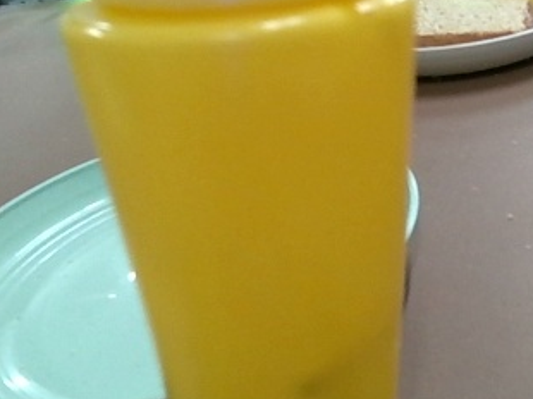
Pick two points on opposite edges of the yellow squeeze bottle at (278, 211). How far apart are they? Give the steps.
Actual size: about 3.7 cm
Edge pixels: (119, 211), (404, 211)
Size in pixels = 404 - 119 = 285 px
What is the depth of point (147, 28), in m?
0.067
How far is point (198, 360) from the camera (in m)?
0.091
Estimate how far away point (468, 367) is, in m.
0.211
